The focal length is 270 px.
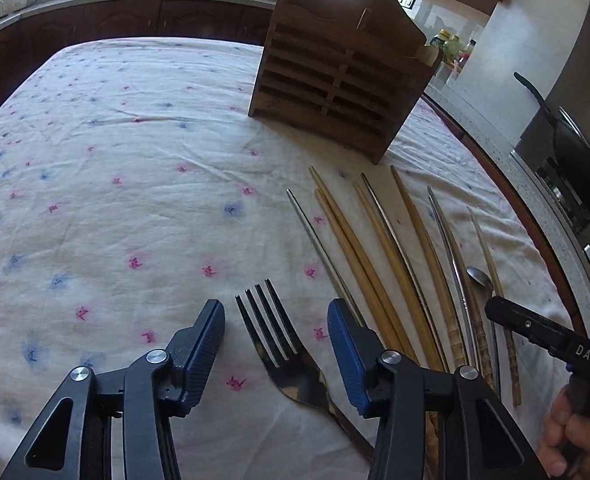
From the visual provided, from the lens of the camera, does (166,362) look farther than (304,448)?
No

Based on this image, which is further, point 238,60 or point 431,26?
point 431,26

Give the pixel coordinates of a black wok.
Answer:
(584, 167)

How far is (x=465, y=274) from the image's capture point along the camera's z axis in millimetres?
206

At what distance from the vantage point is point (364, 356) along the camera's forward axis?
0.080 m

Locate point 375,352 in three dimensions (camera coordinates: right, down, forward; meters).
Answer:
(0.027, 0.037, 0.083)

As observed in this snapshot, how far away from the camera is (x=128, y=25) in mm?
705

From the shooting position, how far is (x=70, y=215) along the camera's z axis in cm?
11.8

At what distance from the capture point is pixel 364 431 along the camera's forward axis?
0.108 meters

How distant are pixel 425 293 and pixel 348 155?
0.146 m

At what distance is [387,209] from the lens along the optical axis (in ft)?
0.726

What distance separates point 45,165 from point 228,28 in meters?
1.147

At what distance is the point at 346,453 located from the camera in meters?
0.099

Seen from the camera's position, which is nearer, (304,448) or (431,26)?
(304,448)

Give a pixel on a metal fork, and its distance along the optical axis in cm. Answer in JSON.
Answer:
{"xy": [283, 357], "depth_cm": 12.0}

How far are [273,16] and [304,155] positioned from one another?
0.127 m

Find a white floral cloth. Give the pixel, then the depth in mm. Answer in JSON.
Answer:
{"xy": [111, 167], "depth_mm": 148}

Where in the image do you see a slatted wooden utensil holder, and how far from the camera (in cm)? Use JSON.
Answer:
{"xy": [332, 78], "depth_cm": 20.7}

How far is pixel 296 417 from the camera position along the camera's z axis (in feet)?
0.343

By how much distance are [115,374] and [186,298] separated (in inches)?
2.27

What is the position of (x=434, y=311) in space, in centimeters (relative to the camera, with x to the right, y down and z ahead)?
(10.0, 5.1, 17.2)
